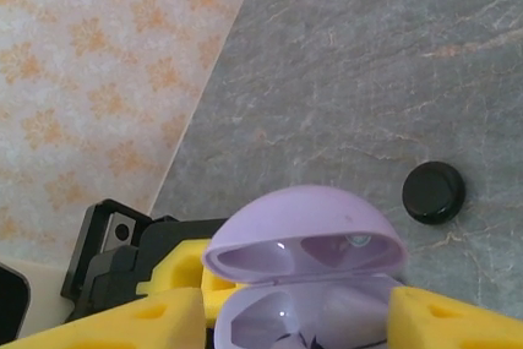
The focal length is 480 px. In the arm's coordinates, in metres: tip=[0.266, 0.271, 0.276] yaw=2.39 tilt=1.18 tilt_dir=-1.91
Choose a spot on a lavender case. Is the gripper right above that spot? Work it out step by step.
Lavender case: at (305, 239)
Spot straight below the gripper: (337, 316)
Gap right in the picture: about 0.000 m
Gap up in the picture: about 0.015 m
Picture right, in the arm's axes = (cos(yaw), sin(yaw)) = (cos(2.39), sin(2.39)) = (-0.731, 0.683)
Picture up, in the arm's axes = (-sin(yaw), cos(yaw)) = (-0.683, -0.731)
Move = gap right * picture right + gap up * picture up = 0.000 * (-0.731, 0.683) + 0.015 * (-0.683, -0.731) = (-0.010, -0.011) m
Goal = tip + move = (0.266, 0.271) + (-0.010, -0.011) = (0.256, 0.260) m
Distance to move = sqrt((-0.010)^2 + (-0.011)^2) = 0.015 m
Lined up (within 0.02 m)? 0.015 < 0.02, so yes
